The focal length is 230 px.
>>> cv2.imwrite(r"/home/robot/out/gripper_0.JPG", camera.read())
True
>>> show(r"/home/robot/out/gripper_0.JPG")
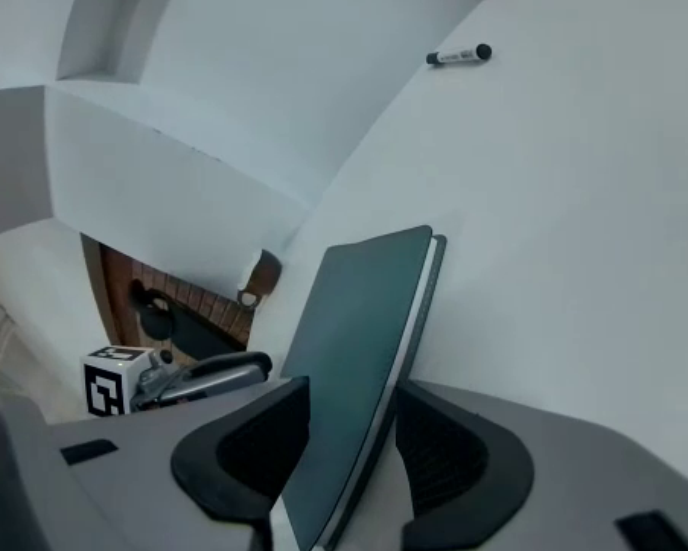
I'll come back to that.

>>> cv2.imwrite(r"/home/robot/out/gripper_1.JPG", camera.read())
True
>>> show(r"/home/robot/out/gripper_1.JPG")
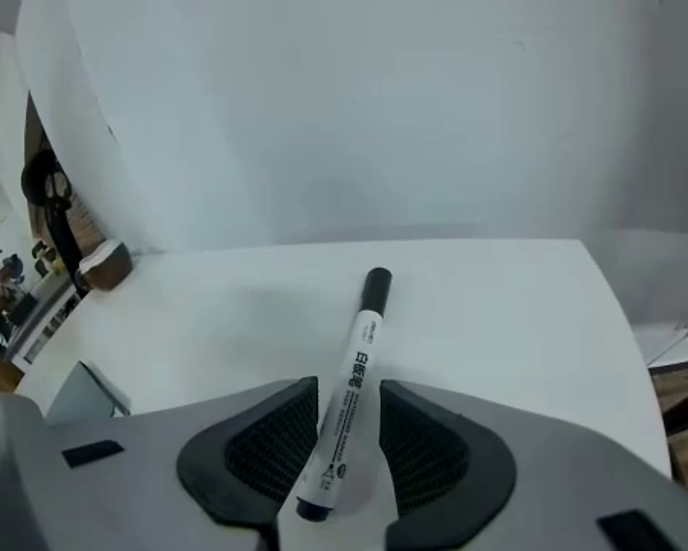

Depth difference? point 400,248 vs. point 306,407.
0.106m.

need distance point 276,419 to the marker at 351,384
0.050m.

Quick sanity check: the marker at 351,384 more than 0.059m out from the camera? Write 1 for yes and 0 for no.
1

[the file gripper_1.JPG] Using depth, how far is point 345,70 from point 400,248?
0.158m.

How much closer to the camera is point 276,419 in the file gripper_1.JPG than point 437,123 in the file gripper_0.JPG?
0.114m.

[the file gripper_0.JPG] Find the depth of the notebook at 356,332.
0.157m.

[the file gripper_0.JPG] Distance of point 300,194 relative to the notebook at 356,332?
0.405m.

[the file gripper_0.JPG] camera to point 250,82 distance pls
0.416m.

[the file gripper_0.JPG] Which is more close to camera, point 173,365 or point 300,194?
Point 173,365.

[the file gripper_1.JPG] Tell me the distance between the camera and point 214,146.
0.216m.

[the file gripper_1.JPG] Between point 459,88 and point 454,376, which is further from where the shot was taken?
Point 459,88.

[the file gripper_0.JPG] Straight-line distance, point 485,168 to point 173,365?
0.343m.

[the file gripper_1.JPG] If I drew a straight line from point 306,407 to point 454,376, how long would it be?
0.078m.

